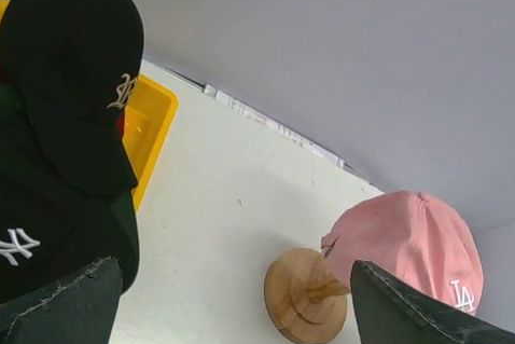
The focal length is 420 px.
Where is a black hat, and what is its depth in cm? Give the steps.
Pixel: (69, 37)
Edges: (11, 76), (134, 82)
Span in the image = sqrt((134 - 11)^2 + (82 - 76)^2) = 123 px
Actual span ≈ 11.8 cm
Depth = focal length * actual span / span in the image = 420 * 11.8 / 123 = 40.3 cm
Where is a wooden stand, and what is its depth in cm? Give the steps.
Pixel: (306, 303)
Edges: (276, 261), (334, 337)
Span in the image = sqrt((334 - 276)^2 + (337 - 261)^2) = 96 px
Actual span ≈ 15.3 cm
Depth = focal length * actual span / span in the image = 420 * 15.3 / 96 = 66.9 cm
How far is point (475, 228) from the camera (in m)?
1.012
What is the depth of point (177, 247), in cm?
59.5
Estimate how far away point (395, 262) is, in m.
0.446
